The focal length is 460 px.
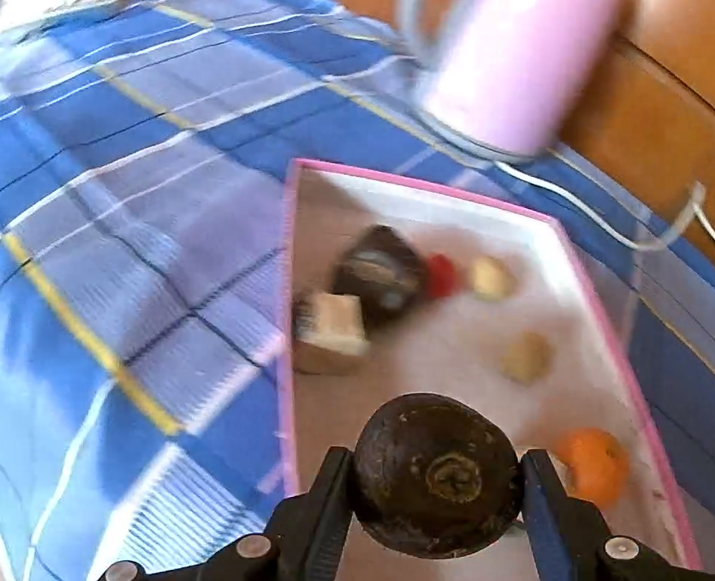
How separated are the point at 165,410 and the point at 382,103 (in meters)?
0.343

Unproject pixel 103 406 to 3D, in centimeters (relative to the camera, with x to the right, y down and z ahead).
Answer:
(-10.9, 4.5, 16.7)

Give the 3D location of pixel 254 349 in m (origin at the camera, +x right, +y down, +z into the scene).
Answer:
(-0.047, 0.026, 0.203)

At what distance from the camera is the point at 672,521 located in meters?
0.169

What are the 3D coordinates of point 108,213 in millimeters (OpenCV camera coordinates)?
(-144, -46, 233)

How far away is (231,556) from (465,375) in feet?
0.571

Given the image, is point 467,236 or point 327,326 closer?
point 327,326

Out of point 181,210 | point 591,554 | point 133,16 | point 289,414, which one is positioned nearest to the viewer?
point 591,554

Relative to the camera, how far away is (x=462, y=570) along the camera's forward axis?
0.514ft

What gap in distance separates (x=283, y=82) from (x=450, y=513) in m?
0.399

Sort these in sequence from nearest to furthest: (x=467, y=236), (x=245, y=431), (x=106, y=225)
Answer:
(x=245, y=431)
(x=106, y=225)
(x=467, y=236)

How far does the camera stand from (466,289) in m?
0.269

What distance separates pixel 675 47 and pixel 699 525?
498mm

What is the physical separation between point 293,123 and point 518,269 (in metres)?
0.208

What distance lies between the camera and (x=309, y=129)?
34.9cm

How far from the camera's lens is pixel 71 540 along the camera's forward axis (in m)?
0.150

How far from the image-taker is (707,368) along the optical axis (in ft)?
1.038

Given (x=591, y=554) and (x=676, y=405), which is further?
(x=676, y=405)

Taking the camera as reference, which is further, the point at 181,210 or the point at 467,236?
the point at 467,236

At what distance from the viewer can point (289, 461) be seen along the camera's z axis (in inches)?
5.68

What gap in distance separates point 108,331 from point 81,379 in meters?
0.025

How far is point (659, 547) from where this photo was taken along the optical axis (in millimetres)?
171

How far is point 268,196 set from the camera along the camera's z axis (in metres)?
0.278
